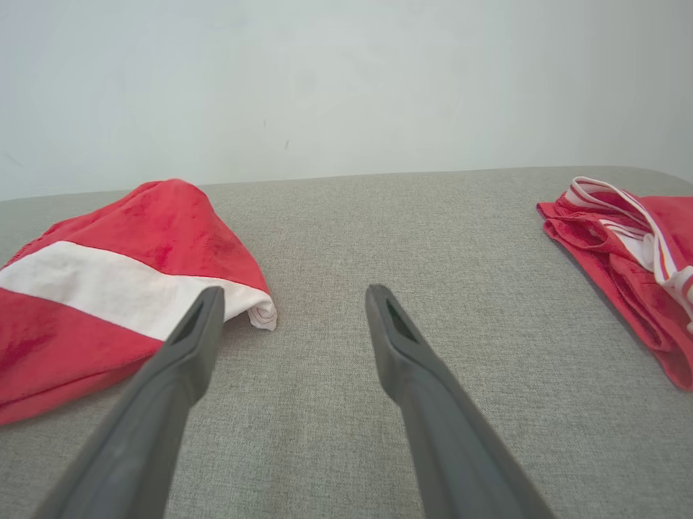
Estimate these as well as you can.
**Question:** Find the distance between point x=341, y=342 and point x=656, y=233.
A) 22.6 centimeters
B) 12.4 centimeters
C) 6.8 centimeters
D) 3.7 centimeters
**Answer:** A)

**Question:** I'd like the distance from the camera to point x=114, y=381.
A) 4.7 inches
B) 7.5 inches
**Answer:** B)

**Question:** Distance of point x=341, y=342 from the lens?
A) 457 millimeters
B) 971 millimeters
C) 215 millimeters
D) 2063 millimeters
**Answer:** C)

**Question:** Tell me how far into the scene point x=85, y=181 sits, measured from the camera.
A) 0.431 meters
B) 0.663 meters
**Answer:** B)

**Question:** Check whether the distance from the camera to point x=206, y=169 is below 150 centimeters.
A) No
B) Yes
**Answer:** B)

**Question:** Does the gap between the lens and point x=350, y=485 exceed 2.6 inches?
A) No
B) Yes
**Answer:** B)

